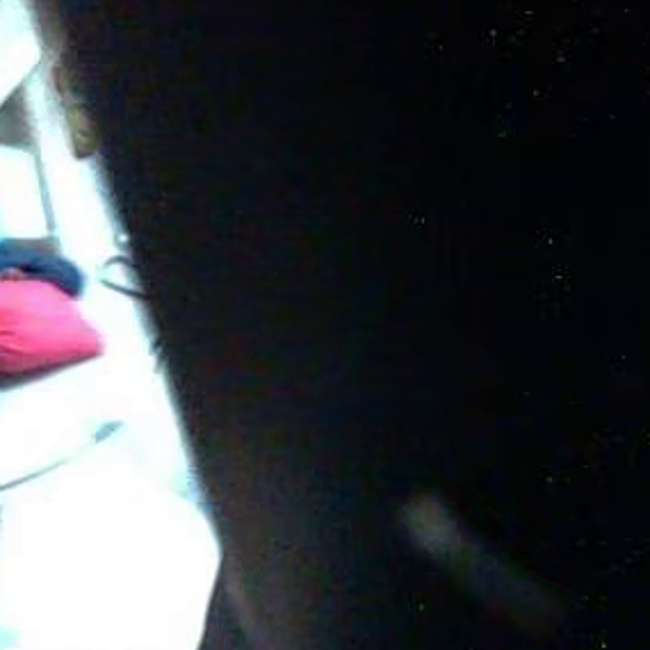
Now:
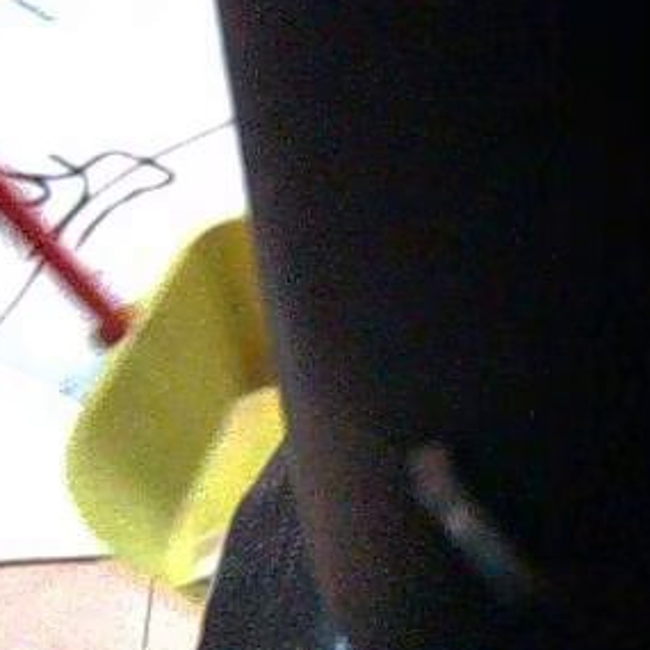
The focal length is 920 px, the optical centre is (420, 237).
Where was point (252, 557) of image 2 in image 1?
on the gripper
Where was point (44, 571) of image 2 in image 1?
out of view
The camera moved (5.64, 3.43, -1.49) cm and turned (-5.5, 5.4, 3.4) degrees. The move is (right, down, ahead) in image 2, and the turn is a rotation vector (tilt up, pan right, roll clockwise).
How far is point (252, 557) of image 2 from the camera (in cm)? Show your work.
In image 1: it moves with the camera, so can't triangulate
Estimated depth ~ 6.3 cm
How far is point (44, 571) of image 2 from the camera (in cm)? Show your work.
In image 1: out of view, so can't triangulate
Estimated depth ~ 89.0 cm
